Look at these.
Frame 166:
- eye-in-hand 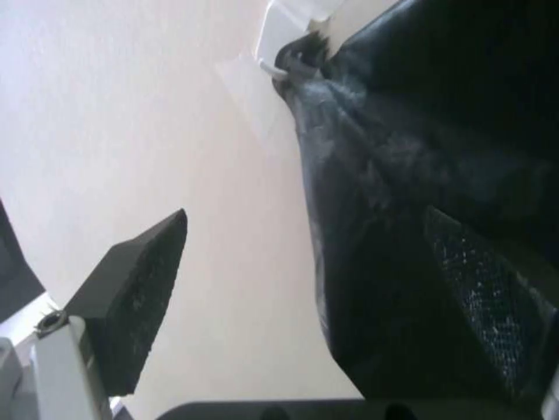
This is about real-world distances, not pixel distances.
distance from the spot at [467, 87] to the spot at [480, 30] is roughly 2.4 cm
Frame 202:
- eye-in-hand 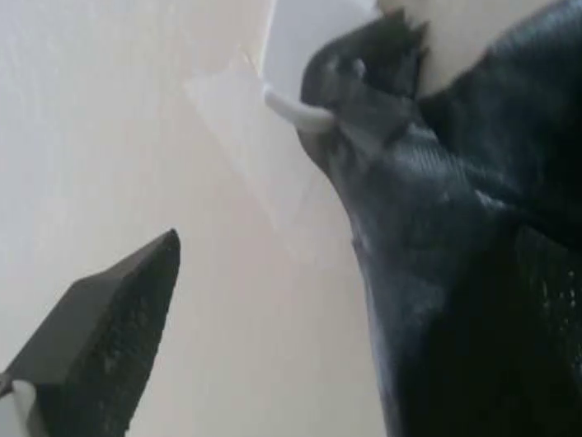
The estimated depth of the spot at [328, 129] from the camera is 13.7 cm.
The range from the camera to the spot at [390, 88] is 13.3 cm.
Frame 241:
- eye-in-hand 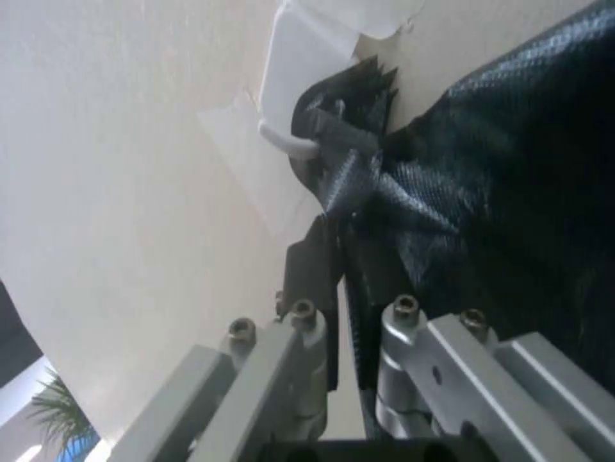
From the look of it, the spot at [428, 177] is 11.6 cm from the camera.
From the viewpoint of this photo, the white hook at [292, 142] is 12.4 cm away.
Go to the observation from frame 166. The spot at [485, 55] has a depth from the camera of 16.3 cm.
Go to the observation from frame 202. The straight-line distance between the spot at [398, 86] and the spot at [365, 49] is 1.5 cm.
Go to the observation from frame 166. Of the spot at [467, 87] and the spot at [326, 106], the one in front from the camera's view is the spot at [467, 87].
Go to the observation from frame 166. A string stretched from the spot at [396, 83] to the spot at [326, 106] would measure 4.9 cm.
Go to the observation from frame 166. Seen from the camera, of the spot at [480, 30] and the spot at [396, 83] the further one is the spot at [396, 83].
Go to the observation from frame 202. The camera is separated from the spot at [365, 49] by 13.4 cm.
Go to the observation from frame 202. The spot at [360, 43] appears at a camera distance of 13.5 cm.
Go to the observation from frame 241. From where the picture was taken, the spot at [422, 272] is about 12.5 cm away.
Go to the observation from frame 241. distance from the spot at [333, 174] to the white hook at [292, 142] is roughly 2.0 cm
